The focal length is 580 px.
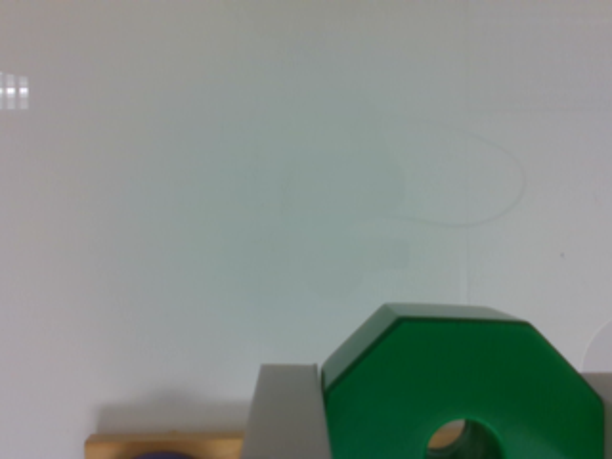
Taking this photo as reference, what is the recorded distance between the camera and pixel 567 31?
0.362 metres

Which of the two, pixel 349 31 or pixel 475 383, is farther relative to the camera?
pixel 349 31

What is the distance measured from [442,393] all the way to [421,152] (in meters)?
0.273

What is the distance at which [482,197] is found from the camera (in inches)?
14.35

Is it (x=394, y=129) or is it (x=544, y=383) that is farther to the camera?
(x=394, y=129)

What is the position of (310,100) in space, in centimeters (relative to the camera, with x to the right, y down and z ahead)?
(0.2, -7.9, 36.1)

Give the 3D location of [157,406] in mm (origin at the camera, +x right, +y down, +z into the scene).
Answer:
(-93, 110, 366)

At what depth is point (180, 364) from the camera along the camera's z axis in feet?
1.199

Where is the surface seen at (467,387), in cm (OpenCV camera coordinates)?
(2.9, 2.8, 10.6)

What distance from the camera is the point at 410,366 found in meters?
0.105

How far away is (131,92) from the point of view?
14.17 inches

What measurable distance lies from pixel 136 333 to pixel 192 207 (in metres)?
0.085

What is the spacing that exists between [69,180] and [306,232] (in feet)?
0.487

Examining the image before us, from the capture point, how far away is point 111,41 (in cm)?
35.8

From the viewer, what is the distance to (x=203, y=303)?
0.365m

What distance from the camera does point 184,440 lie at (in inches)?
13.86

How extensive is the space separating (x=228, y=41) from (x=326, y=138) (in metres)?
0.084

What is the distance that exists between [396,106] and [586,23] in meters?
0.126

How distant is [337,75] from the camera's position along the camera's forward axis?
361 millimetres

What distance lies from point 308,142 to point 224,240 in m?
0.080
